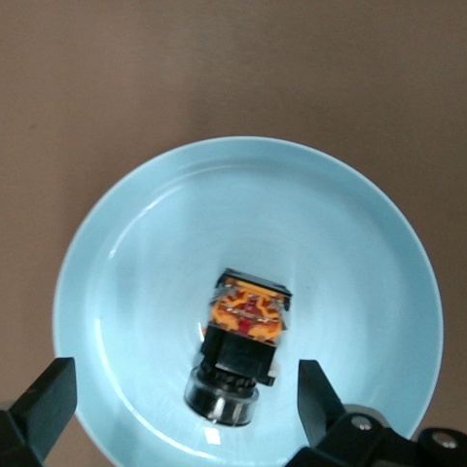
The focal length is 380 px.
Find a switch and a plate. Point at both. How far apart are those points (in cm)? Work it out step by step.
Switch: pixel (241, 335), depth: about 17.0 cm
Plate: pixel (178, 234), depth: about 19.5 cm
Offset in the image plane: about 5.5 cm
Depth offset = 19.5 - 17.0 = 2.5 cm
Straight-line distance = sqrt(offset in the image plane^2 + depth offset^2) = sqrt(5.5^2 + 2.5^2) = 6.0 cm
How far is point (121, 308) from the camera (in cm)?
19.8
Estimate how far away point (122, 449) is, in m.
0.192
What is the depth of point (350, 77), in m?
0.191
